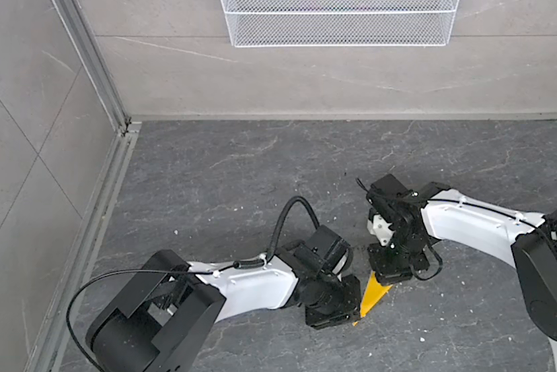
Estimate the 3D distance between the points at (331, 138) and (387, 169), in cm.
16.3
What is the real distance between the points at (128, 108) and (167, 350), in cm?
92.4
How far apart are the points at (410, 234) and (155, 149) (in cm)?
69.8
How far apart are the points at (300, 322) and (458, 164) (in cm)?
51.7
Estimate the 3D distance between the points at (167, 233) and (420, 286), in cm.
53.0
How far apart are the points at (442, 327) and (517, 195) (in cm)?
36.0
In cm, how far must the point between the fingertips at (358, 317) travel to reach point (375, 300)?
4.5
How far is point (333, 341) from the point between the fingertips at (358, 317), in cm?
6.4
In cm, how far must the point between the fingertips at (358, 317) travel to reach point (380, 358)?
8.1
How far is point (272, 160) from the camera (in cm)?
115.5
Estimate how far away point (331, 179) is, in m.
1.118
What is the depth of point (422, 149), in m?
1.177
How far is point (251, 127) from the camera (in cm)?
122.3
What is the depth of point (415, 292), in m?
0.942
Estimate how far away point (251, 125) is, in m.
1.228
